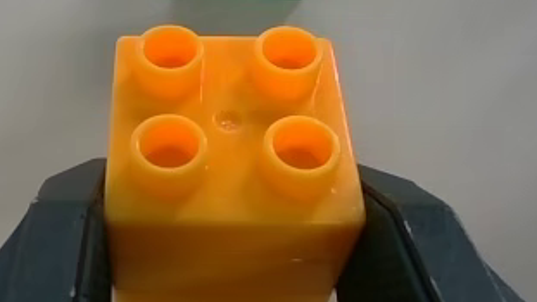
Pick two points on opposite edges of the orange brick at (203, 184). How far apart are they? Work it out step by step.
Real size ≈ 3.1 cm
Edge pixels: (106, 184), (360, 184)
Size in the image = 360 - 106 = 254 px
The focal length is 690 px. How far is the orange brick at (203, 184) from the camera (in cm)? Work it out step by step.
Distance = focal length · real size / size in the image = 690 · 3.1 / 254 = 8.4 cm
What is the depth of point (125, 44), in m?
0.094
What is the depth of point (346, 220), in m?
0.079
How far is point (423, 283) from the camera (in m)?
0.068
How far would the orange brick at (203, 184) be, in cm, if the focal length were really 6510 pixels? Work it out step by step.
Distance = focal length · real size / size in the image = 6510 · 3.1 / 254 = 79.5 cm
